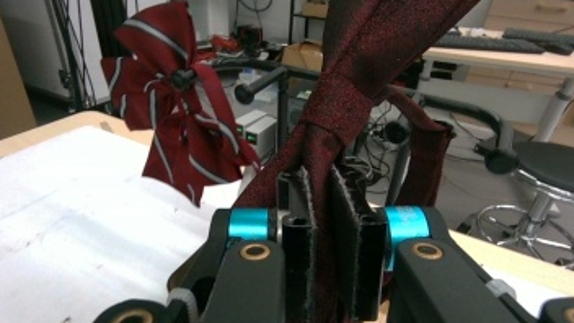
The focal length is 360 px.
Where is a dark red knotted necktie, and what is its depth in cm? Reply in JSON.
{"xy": [199, 155], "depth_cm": 25.5}
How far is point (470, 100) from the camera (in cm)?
165.4
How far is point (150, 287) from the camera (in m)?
0.31
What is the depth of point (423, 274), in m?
0.06
